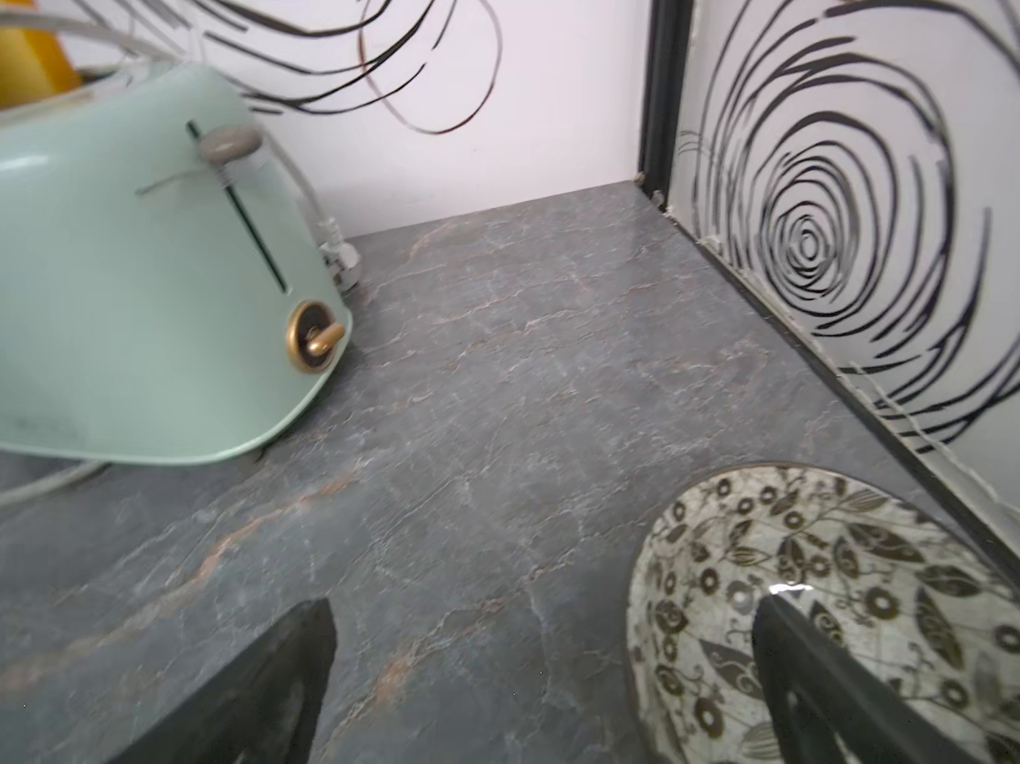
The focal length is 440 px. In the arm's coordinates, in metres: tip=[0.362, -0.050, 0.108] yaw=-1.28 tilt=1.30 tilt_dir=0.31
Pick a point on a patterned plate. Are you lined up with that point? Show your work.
Patterned plate: pixel (877, 575)
Where the gripper would land if lowered straight down: (566, 732)
Gap right in the image ≈ 0.109 m
Gap up in the image ≈ 0.030 m
Image right, in the arm's axes = (cos(yaw), sin(yaw)) = (cos(-1.28), sin(-1.28)) = (0.287, -0.958)
Image up, in the arm's axes = (-sin(yaw), cos(yaw)) = (0.958, 0.287)
Move = gap right · image right + gap up · image up = 0.109 · (0.287, -0.958) + 0.030 · (0.958, 0.287) = (0.060, -0.096) m
Goal = tip + move = (0.362, -0.050) + (0.060, -0.096) = (0.422, -0.146) m
Length of the move = √(0.060² + (-0.096)²) = 0.113 m
Lined up (within 0.02 m)? 0.113 ≥ 0.02, so no
